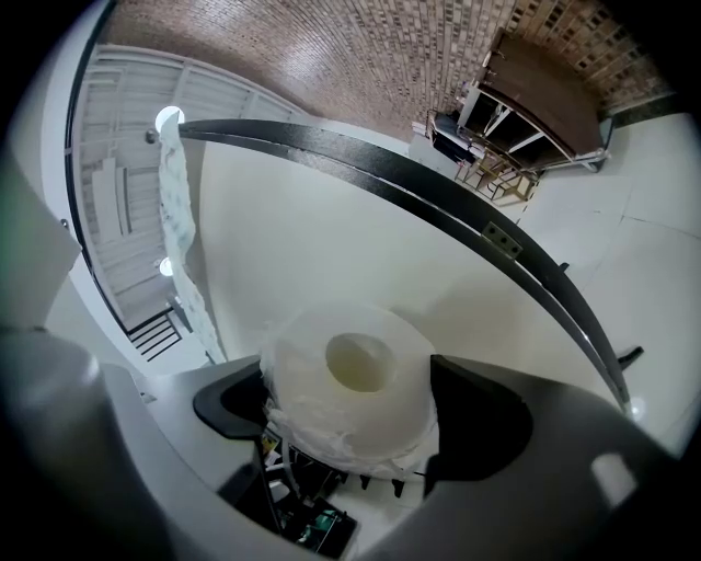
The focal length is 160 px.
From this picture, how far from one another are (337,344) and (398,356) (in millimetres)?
40

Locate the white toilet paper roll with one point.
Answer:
[351, 433]

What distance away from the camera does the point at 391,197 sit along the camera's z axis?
0.132m

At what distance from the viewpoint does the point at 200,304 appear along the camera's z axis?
40.0 cm

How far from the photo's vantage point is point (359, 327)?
0.340 feet

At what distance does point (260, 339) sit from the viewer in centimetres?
33.3

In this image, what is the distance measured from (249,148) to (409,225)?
0.219 metres

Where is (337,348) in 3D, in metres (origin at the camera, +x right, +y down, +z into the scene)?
(-0.009, 0.045, 0.099)

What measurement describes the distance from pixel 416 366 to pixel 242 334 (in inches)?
17.35

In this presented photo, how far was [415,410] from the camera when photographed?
81 mm

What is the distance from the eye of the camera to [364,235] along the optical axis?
0.153 m

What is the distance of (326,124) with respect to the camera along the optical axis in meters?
0.135

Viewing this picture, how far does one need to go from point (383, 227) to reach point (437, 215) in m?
0.048

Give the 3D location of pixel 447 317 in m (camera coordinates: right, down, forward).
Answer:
(0.097, 0.041, 0.153)

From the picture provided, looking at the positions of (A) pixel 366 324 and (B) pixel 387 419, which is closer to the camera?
(B) pixel 387 419

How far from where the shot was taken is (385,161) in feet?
0.421

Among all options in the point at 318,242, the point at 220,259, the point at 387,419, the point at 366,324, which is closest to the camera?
the point at 387,419

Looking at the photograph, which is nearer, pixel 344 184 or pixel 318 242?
pixel 344 184
